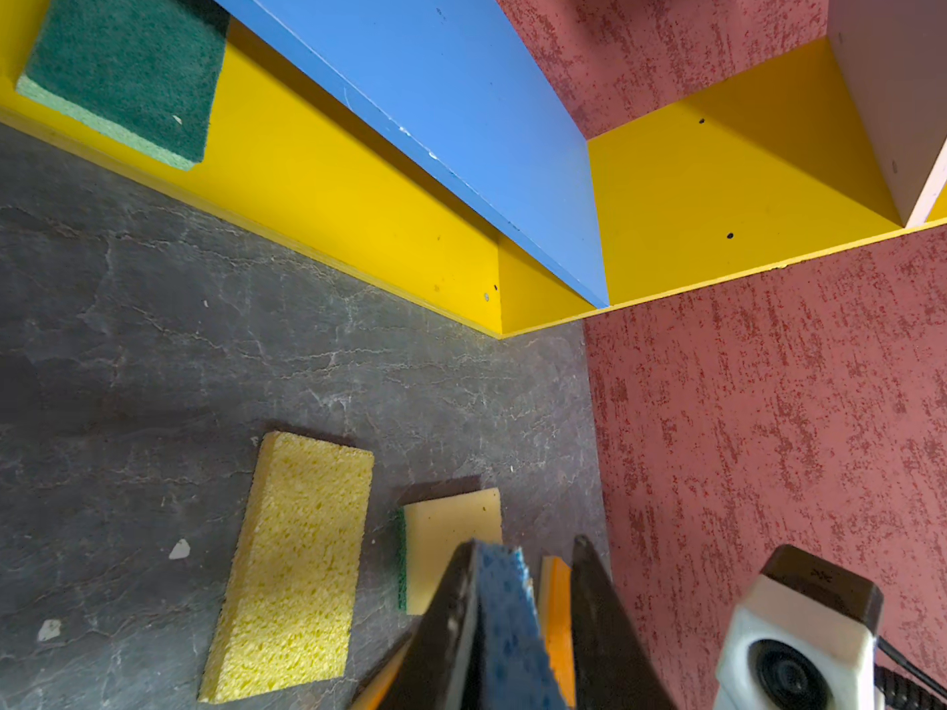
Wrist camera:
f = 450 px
gripper tip distance to the green sponge @ [126, 56]: 29.2 centimetres
gripper tip distance to the pale yellow sponge @ [283, 633]: 22.7 centimetres
